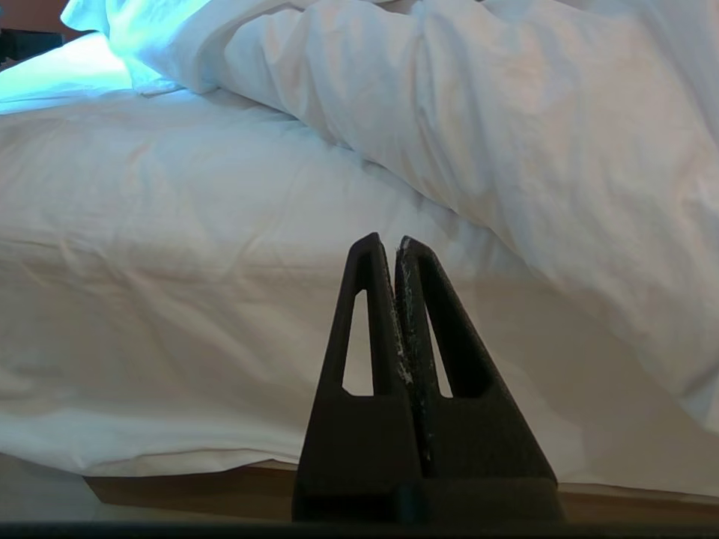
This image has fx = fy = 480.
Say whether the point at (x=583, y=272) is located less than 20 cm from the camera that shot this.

No.

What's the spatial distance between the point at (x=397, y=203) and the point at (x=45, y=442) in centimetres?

About 43.3 cm.

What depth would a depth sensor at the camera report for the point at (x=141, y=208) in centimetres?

Maybe 39.6 cm.

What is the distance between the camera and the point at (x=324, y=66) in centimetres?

That's 38.6 cm.

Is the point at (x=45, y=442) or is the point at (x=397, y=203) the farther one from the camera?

The point at (x=45, y=442) lies farther out.

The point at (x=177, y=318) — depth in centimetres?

Its depth is about 40.2 cm.

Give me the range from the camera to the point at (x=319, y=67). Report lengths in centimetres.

39.0 cm or so.

